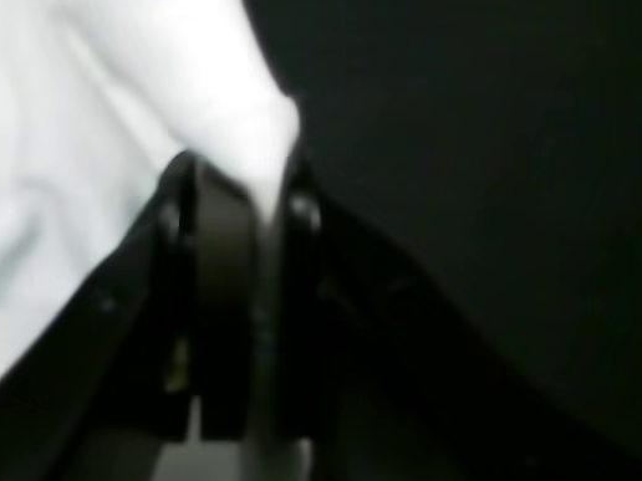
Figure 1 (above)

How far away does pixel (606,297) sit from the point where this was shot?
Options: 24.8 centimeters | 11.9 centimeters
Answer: 24.8 centimeters
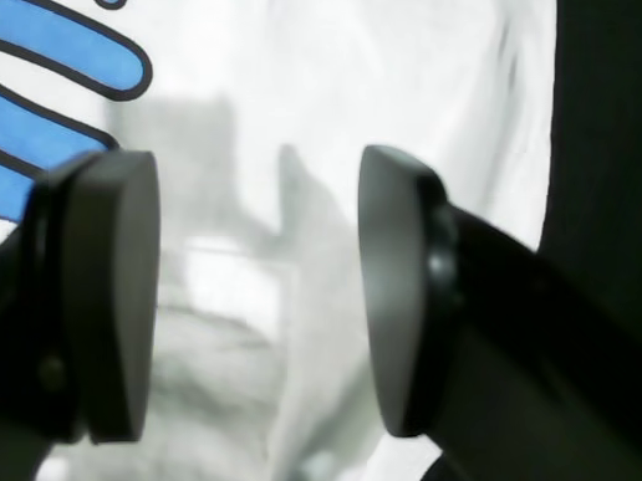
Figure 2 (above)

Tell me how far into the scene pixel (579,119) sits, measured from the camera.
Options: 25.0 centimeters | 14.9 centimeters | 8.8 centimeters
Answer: 25.0 centimeters
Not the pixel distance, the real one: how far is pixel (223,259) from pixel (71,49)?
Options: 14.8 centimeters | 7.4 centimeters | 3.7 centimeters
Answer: 7.4 centimeters
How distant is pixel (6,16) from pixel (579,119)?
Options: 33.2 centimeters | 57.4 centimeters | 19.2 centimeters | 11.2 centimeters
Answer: 19.2 centimeters
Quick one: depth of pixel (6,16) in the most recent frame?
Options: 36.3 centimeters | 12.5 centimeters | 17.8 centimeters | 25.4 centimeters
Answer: 17.8 centimeters
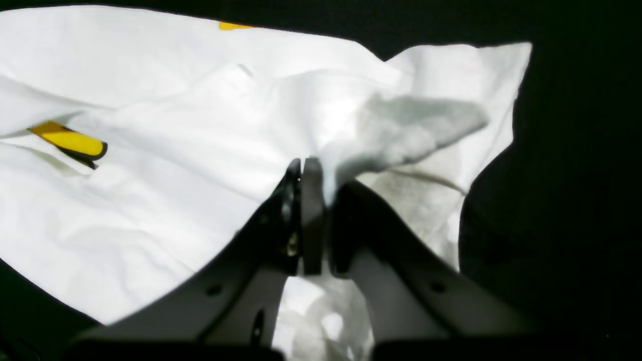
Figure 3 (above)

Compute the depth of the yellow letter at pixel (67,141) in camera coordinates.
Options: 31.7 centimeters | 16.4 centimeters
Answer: 16.4 centimeters
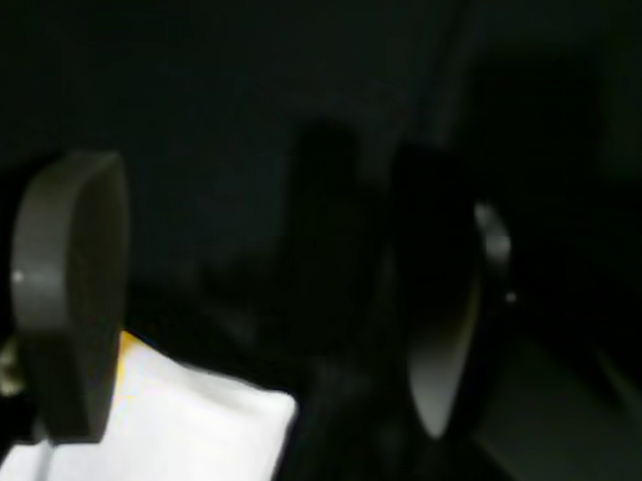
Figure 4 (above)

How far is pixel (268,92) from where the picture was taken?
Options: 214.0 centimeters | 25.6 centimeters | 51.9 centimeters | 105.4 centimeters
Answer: 25.6 centimeters
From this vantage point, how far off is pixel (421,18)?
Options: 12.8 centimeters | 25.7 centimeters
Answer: 25.7 centimeters
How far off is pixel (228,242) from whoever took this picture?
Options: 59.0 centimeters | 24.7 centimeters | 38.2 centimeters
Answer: 24.7 centimeters
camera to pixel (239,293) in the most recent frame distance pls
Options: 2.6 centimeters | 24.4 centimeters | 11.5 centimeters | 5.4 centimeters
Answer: 24.4 centimeters
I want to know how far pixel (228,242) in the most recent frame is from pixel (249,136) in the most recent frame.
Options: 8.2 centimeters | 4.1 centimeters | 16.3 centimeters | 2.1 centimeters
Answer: 4.1 centimeters
